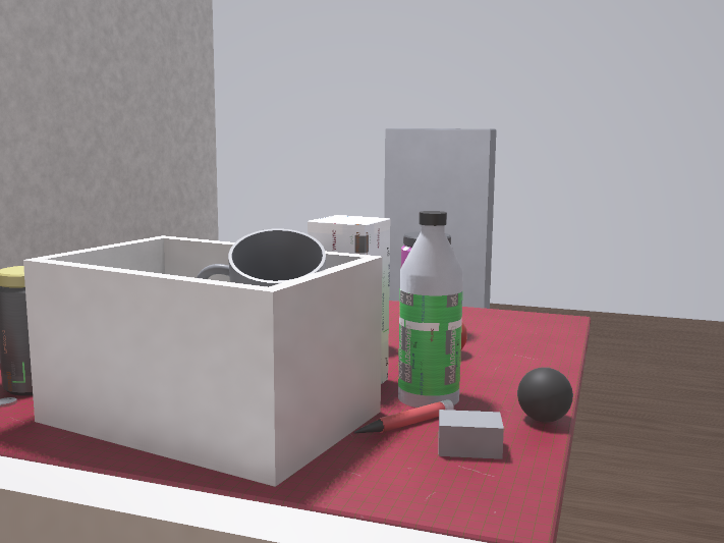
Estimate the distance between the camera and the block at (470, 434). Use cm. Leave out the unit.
71.1
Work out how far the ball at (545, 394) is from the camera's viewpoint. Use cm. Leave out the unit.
77.4
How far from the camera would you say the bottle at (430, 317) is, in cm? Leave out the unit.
81.8
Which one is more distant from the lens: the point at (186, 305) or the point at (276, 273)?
point at (276, 273)
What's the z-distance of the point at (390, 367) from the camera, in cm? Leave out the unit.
98.1
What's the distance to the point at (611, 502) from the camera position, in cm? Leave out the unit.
250.4
